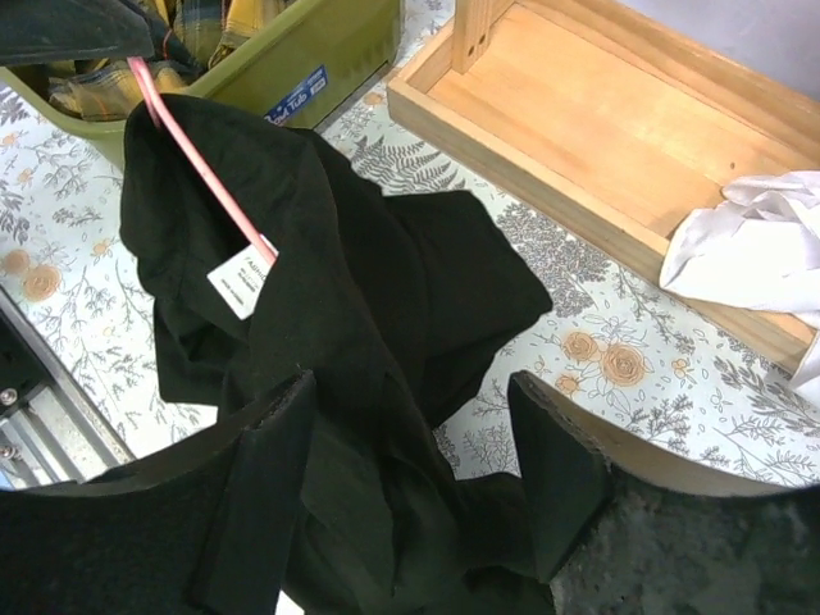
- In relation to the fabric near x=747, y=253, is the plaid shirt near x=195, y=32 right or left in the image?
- Left.
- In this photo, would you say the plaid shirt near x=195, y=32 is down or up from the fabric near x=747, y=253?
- Up.
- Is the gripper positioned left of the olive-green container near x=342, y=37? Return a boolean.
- False
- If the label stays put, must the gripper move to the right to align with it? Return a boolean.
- False
